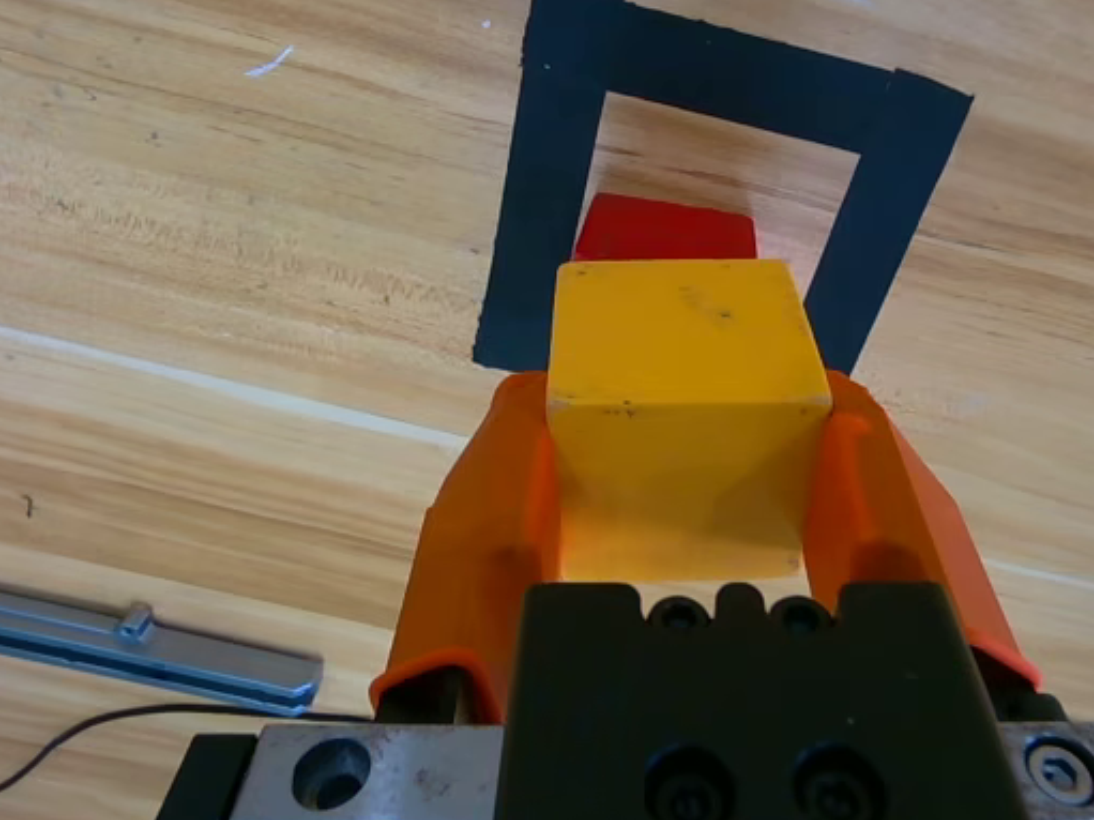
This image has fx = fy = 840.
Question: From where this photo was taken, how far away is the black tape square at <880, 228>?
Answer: 209 millimetres

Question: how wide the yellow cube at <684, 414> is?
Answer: 39 millimetres

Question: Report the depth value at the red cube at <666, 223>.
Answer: 199 millimetres

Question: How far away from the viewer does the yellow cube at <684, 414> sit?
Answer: 120 millimetres

